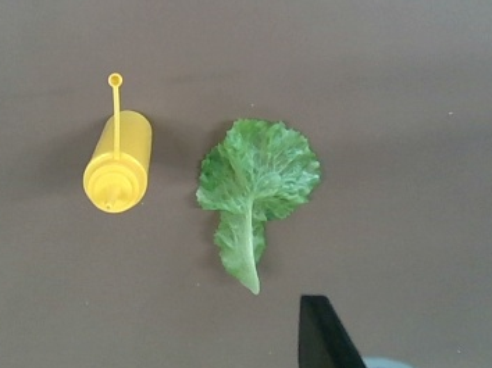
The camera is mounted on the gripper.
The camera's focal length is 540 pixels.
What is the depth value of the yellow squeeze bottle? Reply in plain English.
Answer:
From where the picture was taken, the yellow squeeze bottle is about 386mm away.
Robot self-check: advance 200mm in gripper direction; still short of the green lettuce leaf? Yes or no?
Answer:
Yes
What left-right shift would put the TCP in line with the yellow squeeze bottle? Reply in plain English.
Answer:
To be in line with the yellow squeeze bottle, the fingertips should slide 35mm left.
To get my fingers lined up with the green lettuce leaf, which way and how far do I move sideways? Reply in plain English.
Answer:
The left-right offset of the green lettuce leaf with respect to the end effector is 91mm right.
